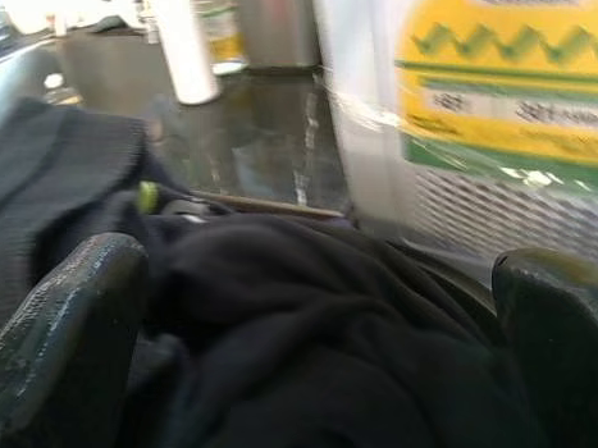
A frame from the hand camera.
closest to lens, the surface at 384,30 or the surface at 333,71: The surface at 384,30.
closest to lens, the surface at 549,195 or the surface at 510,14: The surface at 510,14.
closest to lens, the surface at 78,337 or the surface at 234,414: The surface at 78,337.
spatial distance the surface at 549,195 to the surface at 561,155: 0.7 in.
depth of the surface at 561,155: 7.2 in.
